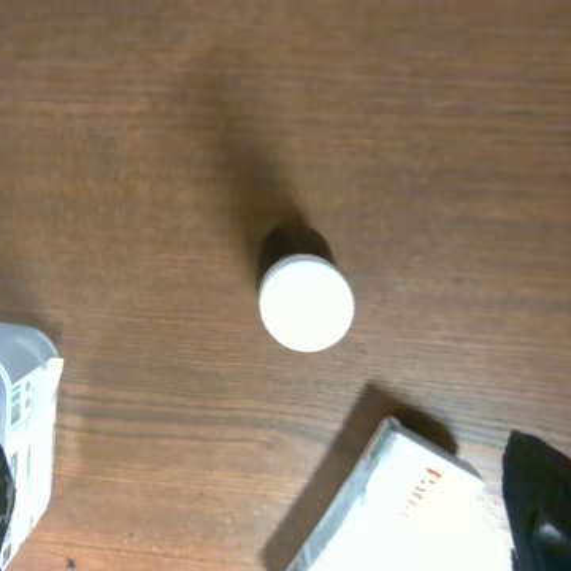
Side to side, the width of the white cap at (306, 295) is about 3.1 cm.
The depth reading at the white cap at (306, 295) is 16.9 cm.
